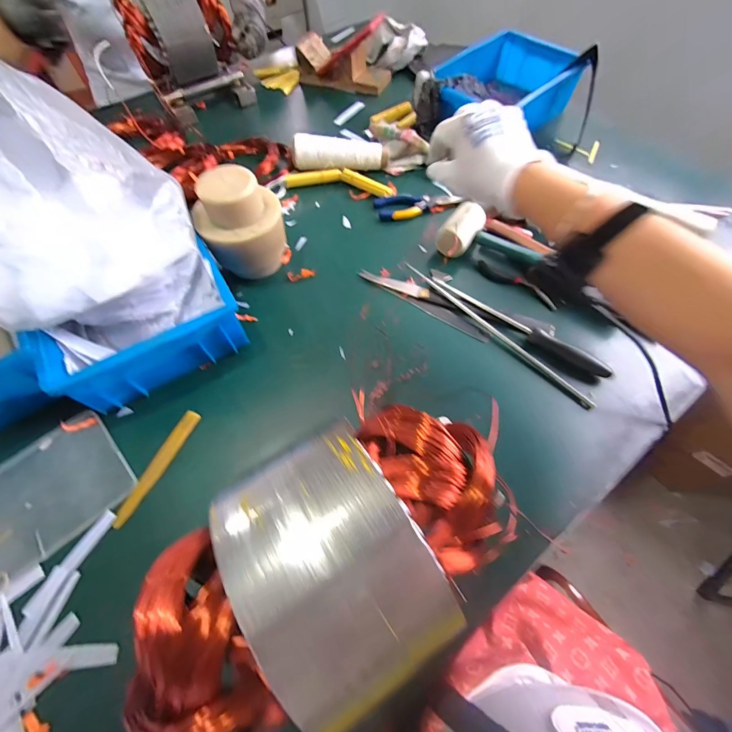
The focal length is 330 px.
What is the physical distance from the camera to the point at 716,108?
111.8 centimetres

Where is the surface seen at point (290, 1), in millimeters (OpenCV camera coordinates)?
(-411, -1974, 1814)

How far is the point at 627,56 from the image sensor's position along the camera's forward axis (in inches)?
49.42

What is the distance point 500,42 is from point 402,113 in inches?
10.21

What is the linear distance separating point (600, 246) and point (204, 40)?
833 mm

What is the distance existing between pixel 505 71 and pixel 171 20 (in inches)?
26.71

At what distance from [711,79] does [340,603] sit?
70.48 inches

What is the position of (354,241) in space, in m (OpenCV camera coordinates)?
(-0.019, -0.198, 0.533)

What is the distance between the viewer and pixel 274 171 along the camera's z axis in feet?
2.083

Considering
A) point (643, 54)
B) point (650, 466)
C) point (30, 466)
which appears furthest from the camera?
point (643, 54)

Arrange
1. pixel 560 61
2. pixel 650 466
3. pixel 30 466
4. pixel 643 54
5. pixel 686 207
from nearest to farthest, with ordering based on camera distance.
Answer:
pixel 30 466
pixel 686 207
pixel 560 61
pixel 650 466
pixel 643 54

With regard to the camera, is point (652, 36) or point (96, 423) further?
point (652, 36)

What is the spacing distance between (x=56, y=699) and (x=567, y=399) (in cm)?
57.0

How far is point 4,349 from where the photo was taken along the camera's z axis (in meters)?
0.383

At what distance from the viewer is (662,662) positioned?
0.854m

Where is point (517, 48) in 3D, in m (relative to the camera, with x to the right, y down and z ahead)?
(0.320, -0.668, 0.704)

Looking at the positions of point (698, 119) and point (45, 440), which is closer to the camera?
point (45, 440)

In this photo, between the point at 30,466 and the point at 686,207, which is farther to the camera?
the point at 686,207

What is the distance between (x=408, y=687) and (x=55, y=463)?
0.476 metres

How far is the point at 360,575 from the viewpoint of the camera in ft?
0.515

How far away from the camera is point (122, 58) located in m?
0.824

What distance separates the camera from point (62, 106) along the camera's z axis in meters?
0.296

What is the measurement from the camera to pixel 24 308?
1.040ft
